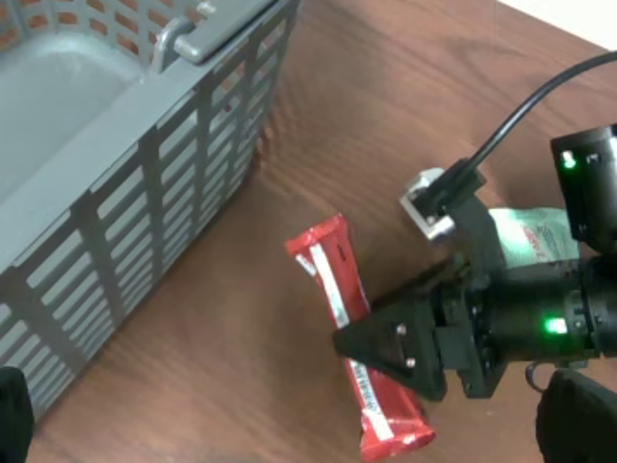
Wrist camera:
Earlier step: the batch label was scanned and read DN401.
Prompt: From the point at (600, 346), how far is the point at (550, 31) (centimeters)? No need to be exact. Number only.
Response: 43

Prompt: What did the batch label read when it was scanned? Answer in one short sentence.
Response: The batch label read DN401.

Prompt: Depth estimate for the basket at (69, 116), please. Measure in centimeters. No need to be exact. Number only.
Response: 46

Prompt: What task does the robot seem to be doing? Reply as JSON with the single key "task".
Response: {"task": "picking up the red wrapped item"}

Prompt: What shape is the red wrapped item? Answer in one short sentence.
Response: It is a long, narrow bar shape.

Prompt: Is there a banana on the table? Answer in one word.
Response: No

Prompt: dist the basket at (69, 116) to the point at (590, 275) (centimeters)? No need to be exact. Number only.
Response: 40

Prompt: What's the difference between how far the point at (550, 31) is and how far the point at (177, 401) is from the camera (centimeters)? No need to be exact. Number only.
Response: 22

